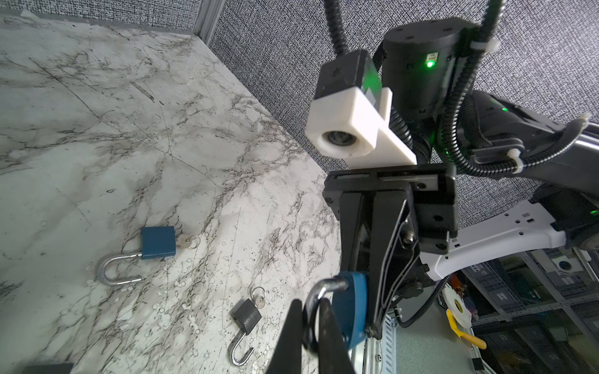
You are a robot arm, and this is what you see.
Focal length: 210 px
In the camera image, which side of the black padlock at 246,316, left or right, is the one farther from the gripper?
Left.
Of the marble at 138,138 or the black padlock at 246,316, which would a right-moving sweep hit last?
The black padlock.
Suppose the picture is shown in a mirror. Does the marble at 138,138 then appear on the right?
Yes.
